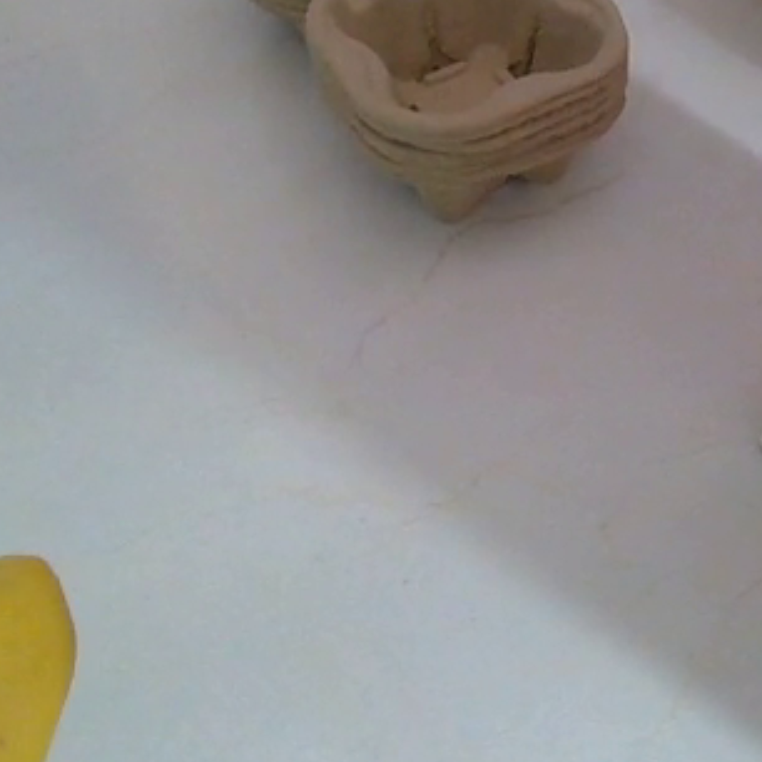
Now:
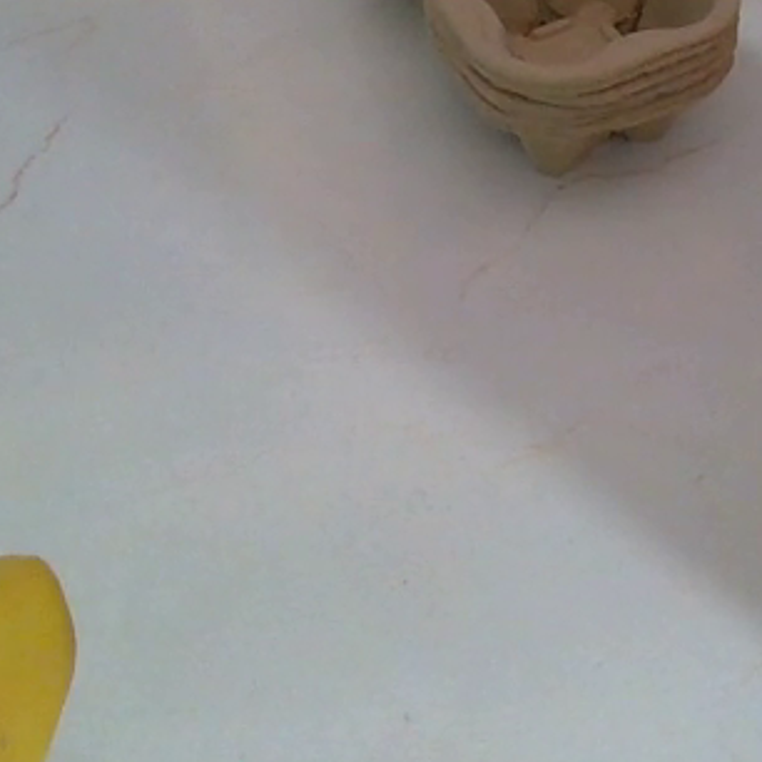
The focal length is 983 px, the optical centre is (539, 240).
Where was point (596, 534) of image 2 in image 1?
[499, 592]
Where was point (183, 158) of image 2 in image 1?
[66, 219]
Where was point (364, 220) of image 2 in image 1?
[257, 276]
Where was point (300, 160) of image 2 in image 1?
[190, 217]
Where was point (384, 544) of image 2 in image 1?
[280, 616]
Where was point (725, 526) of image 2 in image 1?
[631, 575]
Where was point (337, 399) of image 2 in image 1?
[229, 466]
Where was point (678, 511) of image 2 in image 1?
[583, 563]
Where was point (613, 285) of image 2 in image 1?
[513, 331]
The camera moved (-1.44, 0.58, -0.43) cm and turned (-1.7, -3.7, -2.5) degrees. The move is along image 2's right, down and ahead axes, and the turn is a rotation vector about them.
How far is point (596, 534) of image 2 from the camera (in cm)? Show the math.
Same point in image 1: (499, 592)
Lens distortion: small
Corrected for the turn = (499, 592) rotated by (1.7, 3.7, 2.5) degrees = (548, 558)
Shift in x = 548 - 596 = -48 px
Pixels from centre = 548 - 539 = 9 px
Depth = (focal length × move right - pixels from centre × move ahead) / shift = (983 × (-1.44) - 9 × (-0.43)) / (-48) = (-1415.52 - (-3.87)) / (-48) = -1411.65 / (-48) = 29.4 cm
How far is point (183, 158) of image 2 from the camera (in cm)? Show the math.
Same point in image 1: (66, 219)
Lens distortion: small
Corrected for the turn = (66, 219) rotated by (1.7, 3.7, 2.5) degrees = (143, 172)
Shift in x = 143 - 183 = -40 px
Pixels from centre = 143 - 539 = -396 px
Depth = (focal length × move right - pixels from centre × move ahead) / shift = (983 × (-1.44) - (-396) × (-0.43)) / (-40) = (-1415.52 - 170.28) / (-40) = -1585.8 / (-40) = 39.6 cm
